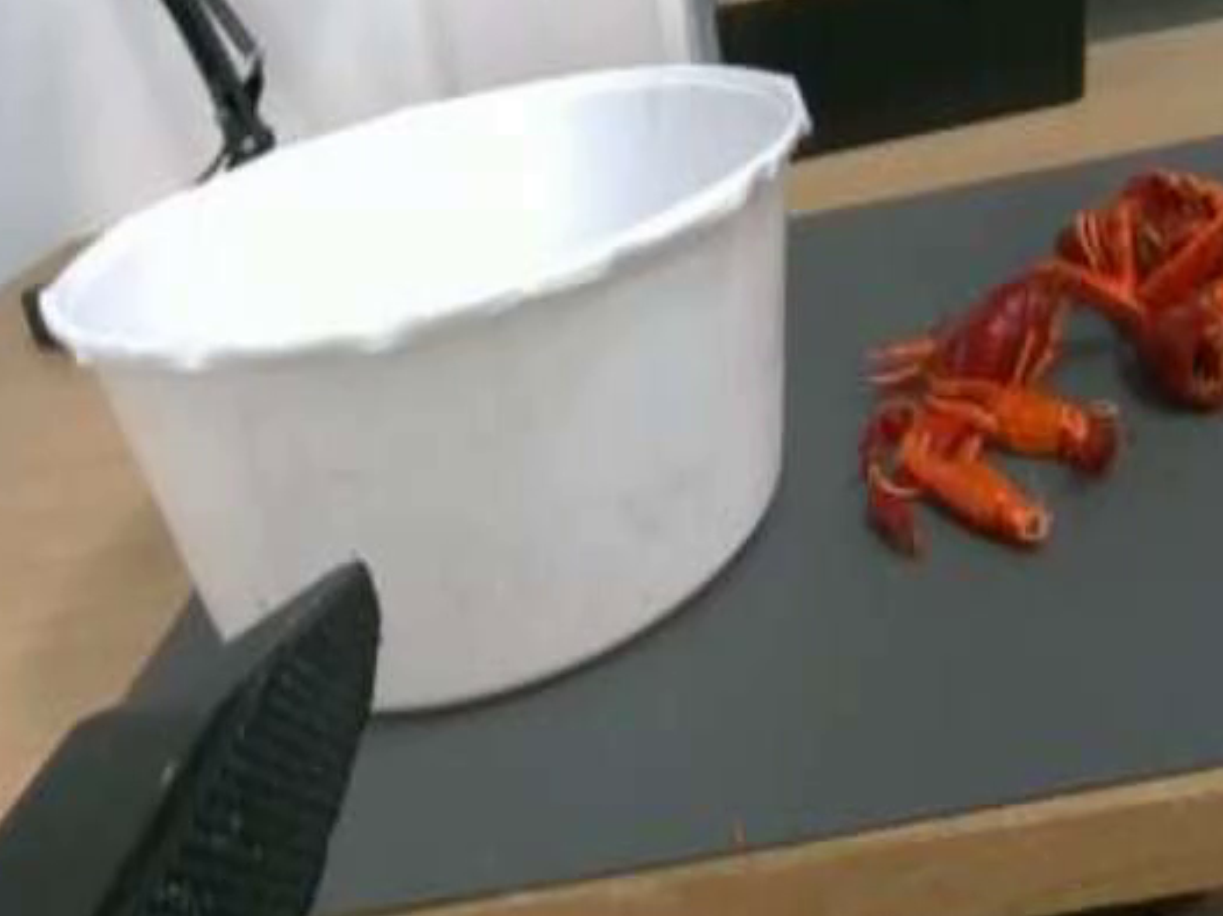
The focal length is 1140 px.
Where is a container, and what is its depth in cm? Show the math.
Location: (456, 342)
Opposite edges: (155, 494), (783, 297)
Span in pixels = sqrt((783 - 155)^2 + (494 - 297)^2) = 658 px
Actual span: about 18.0 cm
Distance = focal length * actual span / span in pixels = 1140 * 18.0 / 658 = 31.2 cm
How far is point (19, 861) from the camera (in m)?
0.075
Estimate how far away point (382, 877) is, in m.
0.286
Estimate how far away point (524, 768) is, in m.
0.304
